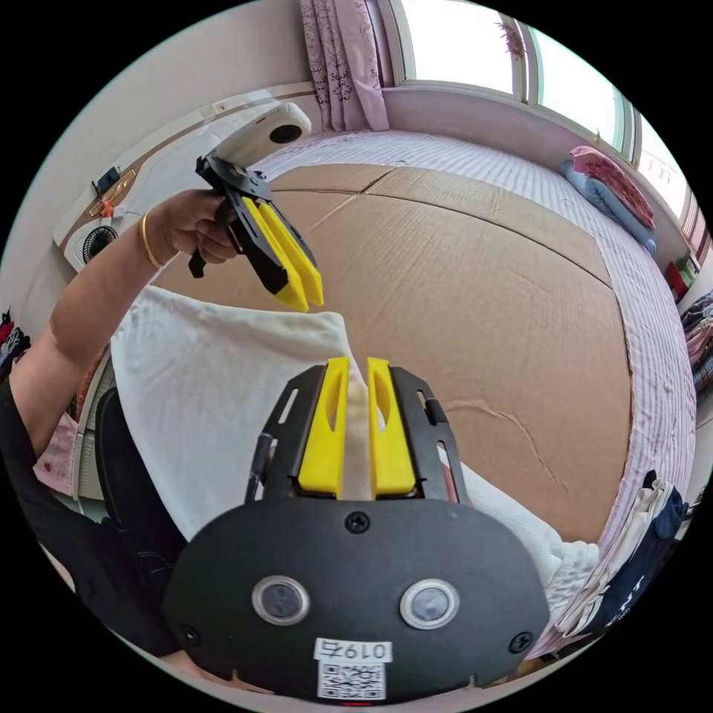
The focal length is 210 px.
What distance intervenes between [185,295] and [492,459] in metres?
0.69

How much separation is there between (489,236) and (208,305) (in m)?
0.59

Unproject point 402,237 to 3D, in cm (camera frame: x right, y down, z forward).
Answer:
(8.5, -24.6, 37.2)

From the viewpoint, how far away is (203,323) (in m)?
0.32

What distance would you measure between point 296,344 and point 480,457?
0.26 metres

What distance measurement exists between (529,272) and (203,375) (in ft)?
1.99

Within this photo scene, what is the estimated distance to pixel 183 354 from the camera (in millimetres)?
304

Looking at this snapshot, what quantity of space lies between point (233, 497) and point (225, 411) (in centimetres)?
11.7

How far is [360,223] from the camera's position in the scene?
411mm

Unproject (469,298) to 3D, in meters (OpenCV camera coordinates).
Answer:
(0.170, -0.096, 0.291)

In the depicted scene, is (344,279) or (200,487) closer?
(200,487)

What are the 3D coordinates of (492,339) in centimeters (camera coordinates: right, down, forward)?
(18.6, -2.9, 25.7)

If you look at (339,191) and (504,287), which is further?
(339,191)

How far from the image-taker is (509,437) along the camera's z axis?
0.664ft

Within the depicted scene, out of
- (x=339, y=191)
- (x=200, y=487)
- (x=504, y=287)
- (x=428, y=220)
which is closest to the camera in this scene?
(x=200, y=487)

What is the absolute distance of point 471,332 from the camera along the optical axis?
266 mm

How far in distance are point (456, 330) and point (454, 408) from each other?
0.11 m

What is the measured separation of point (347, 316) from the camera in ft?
0.99

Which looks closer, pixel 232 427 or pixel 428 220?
pixel 232 427

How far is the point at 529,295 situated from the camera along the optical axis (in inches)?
11.00

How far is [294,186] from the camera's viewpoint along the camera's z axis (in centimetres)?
61.5

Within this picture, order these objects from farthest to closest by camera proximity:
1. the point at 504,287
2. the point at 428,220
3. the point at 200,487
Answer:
the point at 428,220 > the point at 504,287 > the point at 200,487

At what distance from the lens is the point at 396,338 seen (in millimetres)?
276
